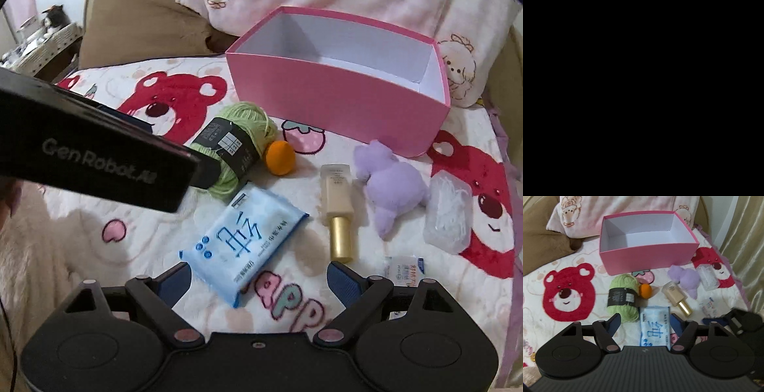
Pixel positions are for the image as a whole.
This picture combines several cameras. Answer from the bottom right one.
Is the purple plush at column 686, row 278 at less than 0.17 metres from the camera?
No.
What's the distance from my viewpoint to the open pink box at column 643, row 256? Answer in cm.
30.3 centimetres, roughly.
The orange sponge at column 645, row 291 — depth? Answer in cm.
Depth: 29.5 centimetres.
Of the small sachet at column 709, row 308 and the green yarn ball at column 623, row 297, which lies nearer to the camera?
That would be the green yarn ball.
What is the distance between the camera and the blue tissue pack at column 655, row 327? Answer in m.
Depth: 0.271 metres.
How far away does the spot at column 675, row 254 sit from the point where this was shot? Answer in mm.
Roughly 321 millimetres from the viewpoint.
